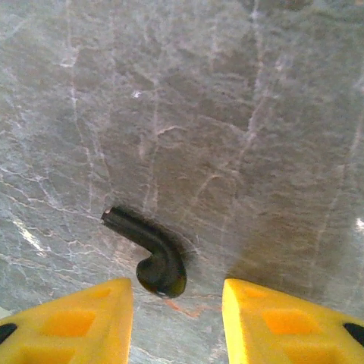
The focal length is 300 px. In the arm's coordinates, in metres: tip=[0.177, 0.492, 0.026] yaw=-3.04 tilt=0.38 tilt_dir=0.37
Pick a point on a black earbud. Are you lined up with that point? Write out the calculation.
Black earbud: at (152, 256)
Where the gripper would land: (178, 290)
Offset right in the image ≈ -0.008 m
Offset up in the image ≈ 0.014 m
Image right, in the arm's axes = (cos(yaw), sin(yaw)) = (cos(-3.04), sin(-3.04)) = (-0.995, -0.101)
Image up, in the arm's axes = (-sin(yaw), cos(yaw)) = (0.101, -0.995)
Move = offset right · image right + offset up · image up = -0.008 · (-0.995, -0.101) + 0.014 · (0.101, -0.995) = (0.009, -0.013) m
New position = tip + move = (0.177, 0.492) + (0.009, -0.013) = (0.186, 0.479) m
Length of the move = √(0.009² + (-0.013)²) = 0.016 m
Lined up (within 0.02 m)? 0.016 < 0.02, so yes
